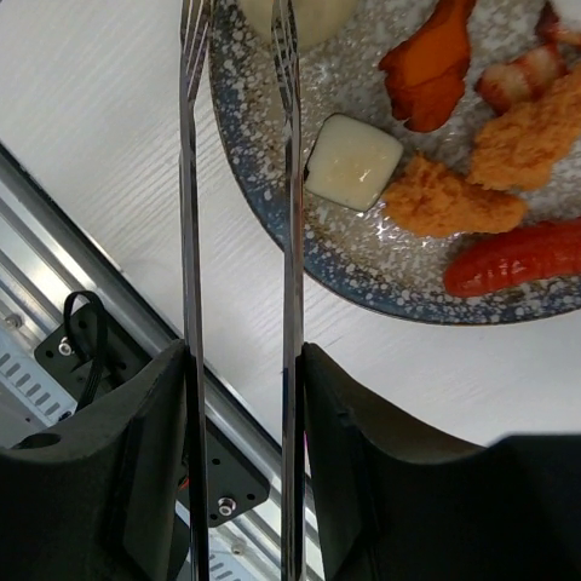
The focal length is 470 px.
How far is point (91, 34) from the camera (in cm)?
26.4
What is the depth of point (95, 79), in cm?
27.3
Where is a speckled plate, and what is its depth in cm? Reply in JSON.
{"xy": [377, 265], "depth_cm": 27.5}
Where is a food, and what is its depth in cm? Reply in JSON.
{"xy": [427, 67], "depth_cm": 21.1}
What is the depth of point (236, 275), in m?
0.304
